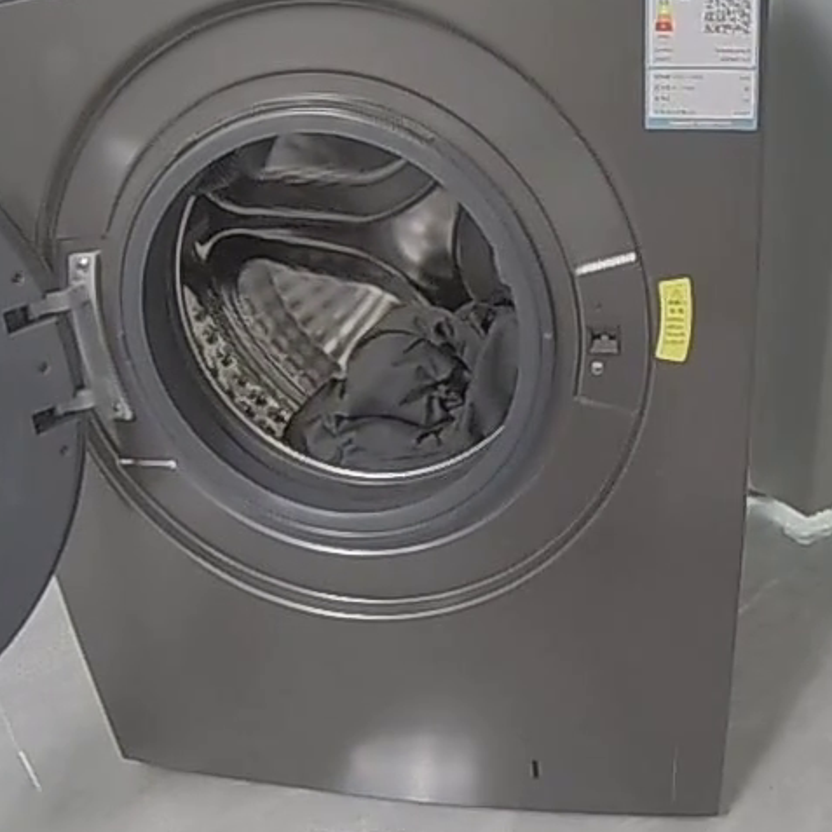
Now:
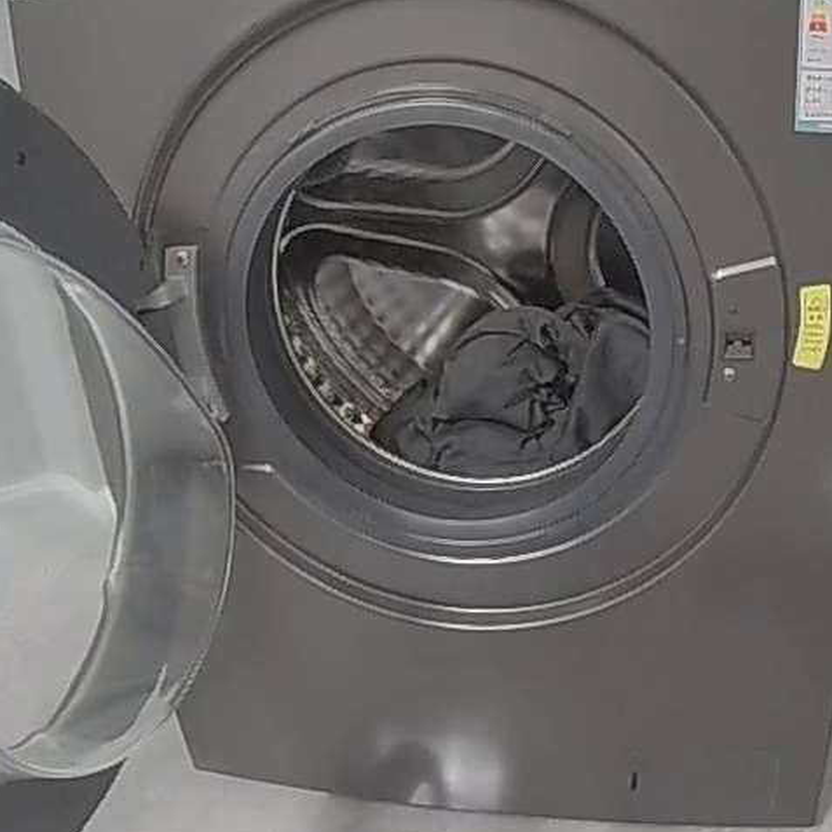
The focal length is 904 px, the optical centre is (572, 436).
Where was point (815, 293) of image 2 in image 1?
[675, 288]
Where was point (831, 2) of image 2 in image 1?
[675, 2]
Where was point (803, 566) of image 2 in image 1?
[687, 556]
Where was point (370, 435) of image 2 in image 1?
[279, 432]
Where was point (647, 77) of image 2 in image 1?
[503, 81]
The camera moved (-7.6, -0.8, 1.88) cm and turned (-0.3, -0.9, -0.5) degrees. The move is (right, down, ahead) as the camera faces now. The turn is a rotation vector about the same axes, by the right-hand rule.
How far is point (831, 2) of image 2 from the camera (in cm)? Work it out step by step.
In image 1: (675, 2)
Lens distortion: too large to triangulate
Depth: about 47.4 cm
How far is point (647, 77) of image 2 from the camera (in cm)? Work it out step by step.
In image 1: (503, 81)
Lens distortion: too large to triangulate
Depth: about 51.0 cm
